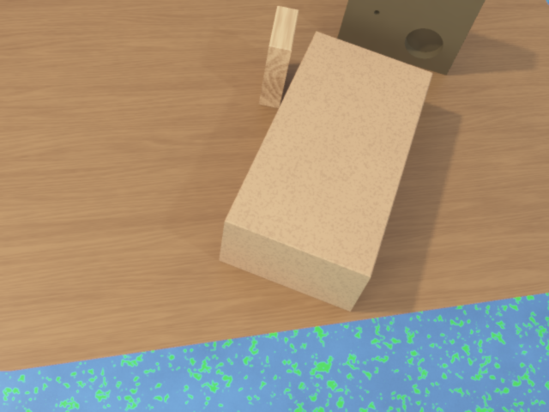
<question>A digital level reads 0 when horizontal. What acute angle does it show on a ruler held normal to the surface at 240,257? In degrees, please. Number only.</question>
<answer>0</answer>
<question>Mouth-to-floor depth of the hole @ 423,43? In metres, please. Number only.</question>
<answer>0.01</answer>
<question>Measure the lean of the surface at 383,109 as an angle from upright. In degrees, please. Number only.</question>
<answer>90</answer>
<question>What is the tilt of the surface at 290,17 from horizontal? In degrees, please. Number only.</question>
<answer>0</answer>
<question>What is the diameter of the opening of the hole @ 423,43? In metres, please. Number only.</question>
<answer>0.04</answer>
